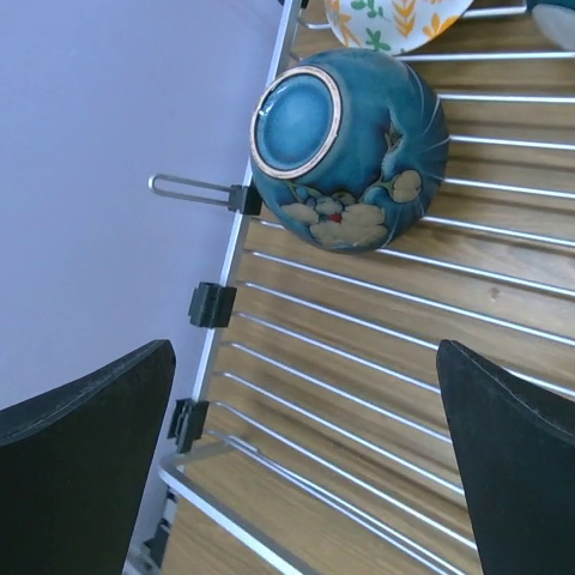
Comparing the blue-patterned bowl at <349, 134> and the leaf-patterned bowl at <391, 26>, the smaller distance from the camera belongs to the blue-patterned bowl.
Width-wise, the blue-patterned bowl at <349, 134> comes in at 10.9 cm.
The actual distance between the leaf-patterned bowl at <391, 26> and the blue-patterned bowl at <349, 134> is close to 9.1 cm.
